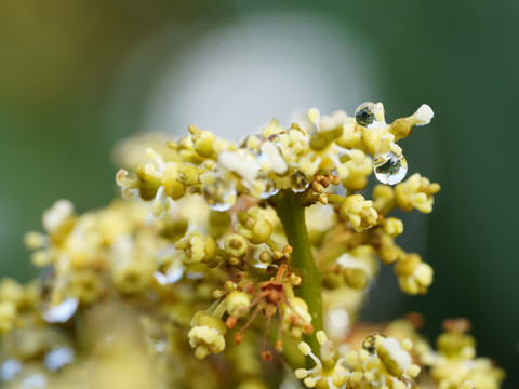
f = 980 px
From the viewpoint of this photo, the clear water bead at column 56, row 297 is 9 centimeters away.
